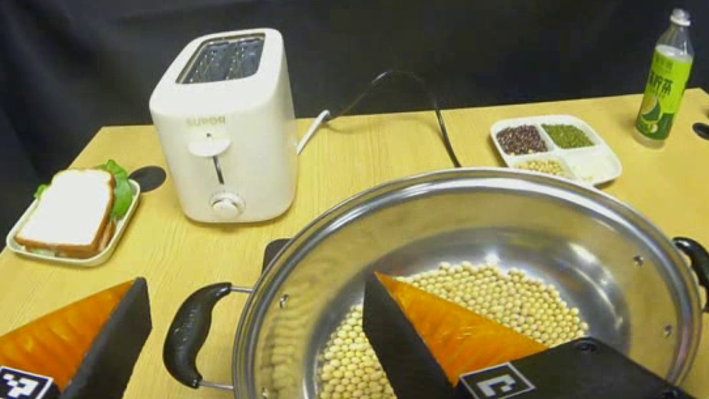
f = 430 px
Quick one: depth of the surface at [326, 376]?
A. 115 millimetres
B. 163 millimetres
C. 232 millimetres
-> C
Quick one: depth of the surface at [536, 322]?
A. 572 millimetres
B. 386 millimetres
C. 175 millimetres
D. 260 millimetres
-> D
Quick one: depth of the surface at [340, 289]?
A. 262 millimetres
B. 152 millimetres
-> A
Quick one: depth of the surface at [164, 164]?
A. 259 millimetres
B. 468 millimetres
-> B
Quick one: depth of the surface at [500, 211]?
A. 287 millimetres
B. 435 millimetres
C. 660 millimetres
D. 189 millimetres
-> A
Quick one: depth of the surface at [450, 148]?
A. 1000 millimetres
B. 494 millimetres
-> B
